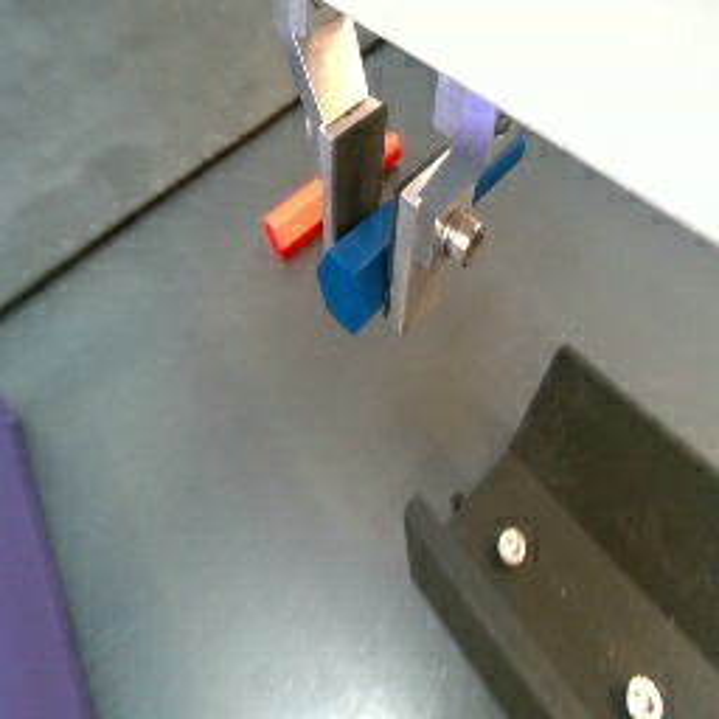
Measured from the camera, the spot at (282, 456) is 211 millimeters away.
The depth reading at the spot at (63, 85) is 296 millimeters.
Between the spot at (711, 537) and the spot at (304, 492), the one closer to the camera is the spot at (711, 537).
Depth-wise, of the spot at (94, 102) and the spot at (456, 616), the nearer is the spot at (456, 616).
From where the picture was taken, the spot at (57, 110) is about 295 millimeters away.
